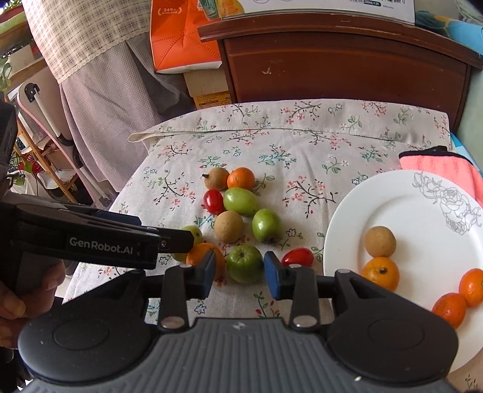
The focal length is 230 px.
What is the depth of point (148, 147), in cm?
45.1
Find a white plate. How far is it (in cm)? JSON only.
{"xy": [407, 212], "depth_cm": 17.6}
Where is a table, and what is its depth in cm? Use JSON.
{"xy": [302, 145], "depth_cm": 29.1}
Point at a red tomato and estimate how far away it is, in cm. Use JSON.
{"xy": [298, 255], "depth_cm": 17.2}
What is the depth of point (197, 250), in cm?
18.0
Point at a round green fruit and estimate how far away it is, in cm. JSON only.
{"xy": [244, 263], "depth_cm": 14.5}
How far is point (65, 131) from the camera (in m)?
0.524
